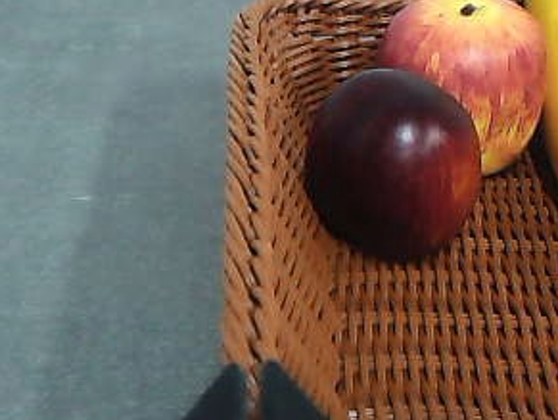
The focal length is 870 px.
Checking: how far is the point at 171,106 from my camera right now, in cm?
Along the camera's viewing axis, the point at 171,106 is 43.7 cm out.
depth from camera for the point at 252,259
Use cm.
The point at 252,259 has a depth from the camera of 23.6 cm.
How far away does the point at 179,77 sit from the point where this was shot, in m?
The camera sees the point at 179,77 at a depth of 0.464 m.
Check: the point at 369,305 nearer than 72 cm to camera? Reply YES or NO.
YES
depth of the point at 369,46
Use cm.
The point at 369,46 has a depth from the camera of 41.3 cm.
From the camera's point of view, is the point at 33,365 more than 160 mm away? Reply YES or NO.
YES
